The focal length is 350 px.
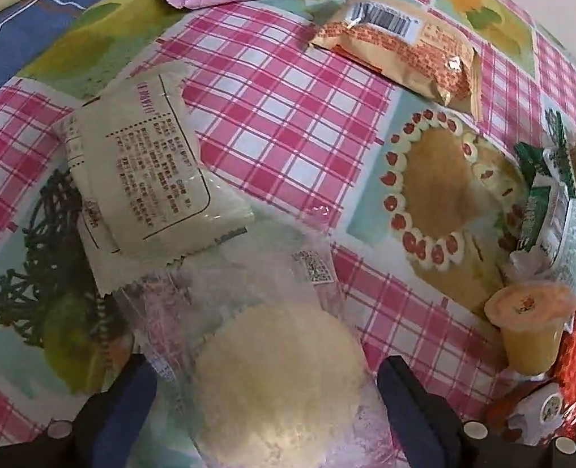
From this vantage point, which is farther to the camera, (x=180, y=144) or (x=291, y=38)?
(x=291, y=38)

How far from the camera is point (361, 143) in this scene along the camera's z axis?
0.544 ft

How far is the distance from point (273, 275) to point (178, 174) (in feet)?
0.17

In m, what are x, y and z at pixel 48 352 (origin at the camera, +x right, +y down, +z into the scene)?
(-0.092, 0.044, 0.105)

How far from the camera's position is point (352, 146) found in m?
0.16

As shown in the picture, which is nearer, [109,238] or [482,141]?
[109,238]

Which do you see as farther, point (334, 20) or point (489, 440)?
point (334, 20)

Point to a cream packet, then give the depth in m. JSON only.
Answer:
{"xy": [141, 167], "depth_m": 0.117}

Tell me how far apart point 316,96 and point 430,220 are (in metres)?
0.08

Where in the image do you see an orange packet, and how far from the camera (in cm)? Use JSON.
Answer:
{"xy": [401, 43], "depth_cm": 15.6}

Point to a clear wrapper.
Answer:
(276, 400)

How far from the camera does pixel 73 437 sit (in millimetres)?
58

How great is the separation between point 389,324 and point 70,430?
0.401ft

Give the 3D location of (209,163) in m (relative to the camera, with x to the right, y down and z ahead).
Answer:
(-0.033, -0.030, 0.144)

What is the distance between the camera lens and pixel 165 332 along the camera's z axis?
0.12 metres

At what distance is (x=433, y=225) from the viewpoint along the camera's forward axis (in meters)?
0.16

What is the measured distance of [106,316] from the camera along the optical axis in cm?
11.5

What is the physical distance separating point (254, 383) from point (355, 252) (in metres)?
0.07

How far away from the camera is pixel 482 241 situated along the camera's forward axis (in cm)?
16.5

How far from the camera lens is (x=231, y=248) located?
0.13m
